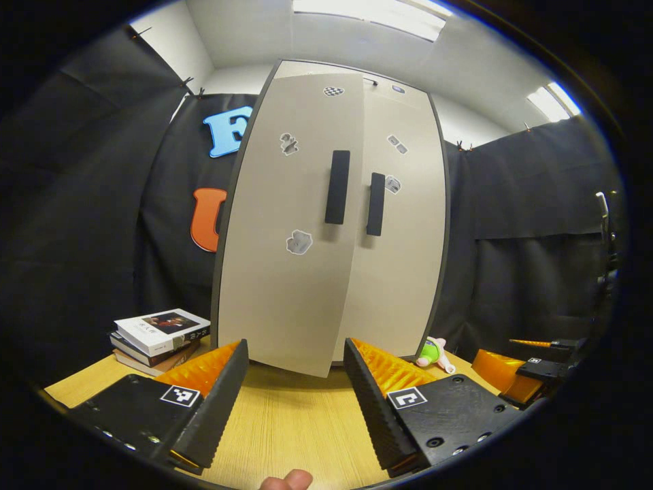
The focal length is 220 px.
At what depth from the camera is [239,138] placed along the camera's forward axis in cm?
89.7

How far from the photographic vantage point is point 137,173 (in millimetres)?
589

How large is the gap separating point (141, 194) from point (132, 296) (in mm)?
486

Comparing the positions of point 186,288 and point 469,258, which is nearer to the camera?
point 186,288

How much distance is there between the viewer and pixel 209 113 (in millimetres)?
863

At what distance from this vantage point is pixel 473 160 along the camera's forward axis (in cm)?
102.7

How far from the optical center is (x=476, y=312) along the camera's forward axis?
2.934 ft

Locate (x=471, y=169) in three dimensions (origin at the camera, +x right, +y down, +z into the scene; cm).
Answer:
(91.1, -52.4, 105.5)

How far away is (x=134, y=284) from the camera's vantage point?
616 millimetres

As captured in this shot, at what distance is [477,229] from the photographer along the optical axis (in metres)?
0.991

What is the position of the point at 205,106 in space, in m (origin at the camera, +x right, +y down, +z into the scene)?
(-0.668, -0.918, 0.857)

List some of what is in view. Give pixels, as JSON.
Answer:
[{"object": "pale shoe cabinet", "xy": [334, 224]}, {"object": "wooden table", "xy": [286, 422]}]

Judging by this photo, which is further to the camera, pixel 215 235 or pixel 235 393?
pixel 215 235

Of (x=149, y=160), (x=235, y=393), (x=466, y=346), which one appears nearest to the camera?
(x=235, y=393)

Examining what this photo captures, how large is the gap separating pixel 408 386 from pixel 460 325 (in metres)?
1.190

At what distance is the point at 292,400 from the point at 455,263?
1.020 m

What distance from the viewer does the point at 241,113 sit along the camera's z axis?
91.1cm

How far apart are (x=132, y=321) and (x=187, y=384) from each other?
22.76 inches
